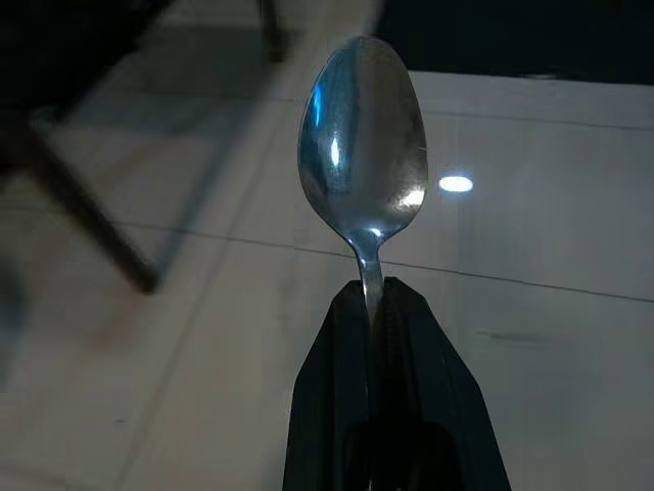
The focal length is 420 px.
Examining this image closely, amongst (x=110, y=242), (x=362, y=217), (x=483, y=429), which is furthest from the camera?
(x=110, y=242)

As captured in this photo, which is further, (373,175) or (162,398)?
(162,398)

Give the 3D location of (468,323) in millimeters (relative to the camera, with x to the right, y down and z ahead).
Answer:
(281, 167, 822)

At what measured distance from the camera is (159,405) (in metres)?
0.80

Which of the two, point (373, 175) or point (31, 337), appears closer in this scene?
point (373, 175)

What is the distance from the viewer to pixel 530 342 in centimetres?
80.0

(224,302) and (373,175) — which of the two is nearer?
(373,175)

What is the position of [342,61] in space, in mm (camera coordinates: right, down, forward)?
(5, -53, 125)

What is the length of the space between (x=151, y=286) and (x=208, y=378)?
0.827ft

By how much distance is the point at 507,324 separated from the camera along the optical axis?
0.82 m

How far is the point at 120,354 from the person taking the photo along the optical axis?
85.8 cm

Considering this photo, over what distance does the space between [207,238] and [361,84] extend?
3.028 ft

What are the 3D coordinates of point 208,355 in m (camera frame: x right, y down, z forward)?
(-0.234, 0.233, 0.836)

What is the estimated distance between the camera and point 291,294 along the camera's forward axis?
0.89m

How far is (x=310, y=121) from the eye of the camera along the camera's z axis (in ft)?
0.42

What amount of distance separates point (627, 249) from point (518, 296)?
27.0 centimetres

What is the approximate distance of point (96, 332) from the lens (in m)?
0.89

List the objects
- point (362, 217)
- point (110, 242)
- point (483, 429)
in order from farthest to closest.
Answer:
point (110, 242) → point (362, 217) → point (483, 429)

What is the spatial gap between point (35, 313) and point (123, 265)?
0.28m

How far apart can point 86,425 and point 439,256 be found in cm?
78.2

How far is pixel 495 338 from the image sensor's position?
0.81 meters

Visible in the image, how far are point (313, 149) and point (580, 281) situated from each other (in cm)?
90.8

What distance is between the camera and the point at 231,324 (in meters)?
0.86
